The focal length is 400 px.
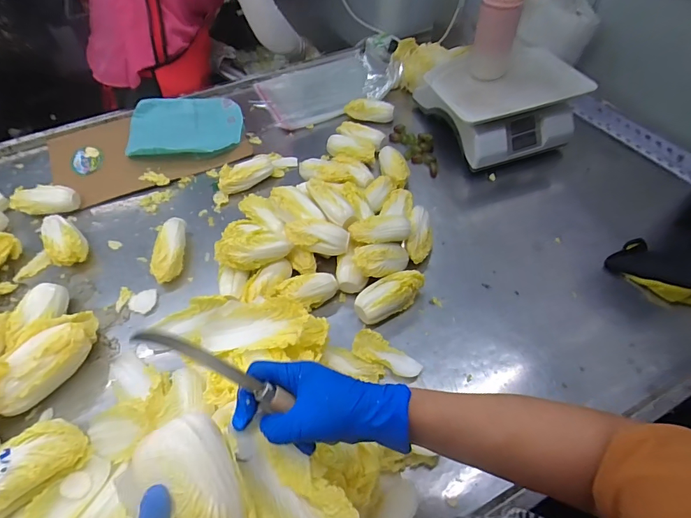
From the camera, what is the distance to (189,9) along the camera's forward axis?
1001 mm

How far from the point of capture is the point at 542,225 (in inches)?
30.48

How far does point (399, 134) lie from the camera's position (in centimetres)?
93.4

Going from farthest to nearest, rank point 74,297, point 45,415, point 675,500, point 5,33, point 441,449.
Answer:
point 5,33
point 74,297
point 45,415
point 441,449
point 675,500

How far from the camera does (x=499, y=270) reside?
2.289ft

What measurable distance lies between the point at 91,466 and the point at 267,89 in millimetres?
939

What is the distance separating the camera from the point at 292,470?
1.147 feet

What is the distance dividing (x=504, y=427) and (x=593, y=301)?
0.44 metres

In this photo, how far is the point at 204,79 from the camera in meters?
1.14

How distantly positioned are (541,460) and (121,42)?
1.14 meters

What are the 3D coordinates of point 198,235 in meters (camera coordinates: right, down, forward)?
(-0.293, -0.047, 0.794)

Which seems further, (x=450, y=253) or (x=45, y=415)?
(x=450, y=253)

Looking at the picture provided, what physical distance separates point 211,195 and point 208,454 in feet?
2.15

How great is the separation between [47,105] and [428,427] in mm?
2531

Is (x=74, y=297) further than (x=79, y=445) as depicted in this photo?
Yes

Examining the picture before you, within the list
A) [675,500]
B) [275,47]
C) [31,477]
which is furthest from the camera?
[275,47]

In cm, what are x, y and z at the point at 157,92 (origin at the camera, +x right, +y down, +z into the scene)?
(-50.3, -44.6, 106.8)

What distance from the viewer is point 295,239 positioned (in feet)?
2.20

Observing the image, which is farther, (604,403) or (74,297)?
(74,297)

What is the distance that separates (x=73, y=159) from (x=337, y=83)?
2.220ft

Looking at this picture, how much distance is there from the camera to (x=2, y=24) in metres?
1.79

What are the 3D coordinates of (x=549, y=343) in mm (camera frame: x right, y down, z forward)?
(318, 132, 623)

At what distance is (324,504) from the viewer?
33.8cm
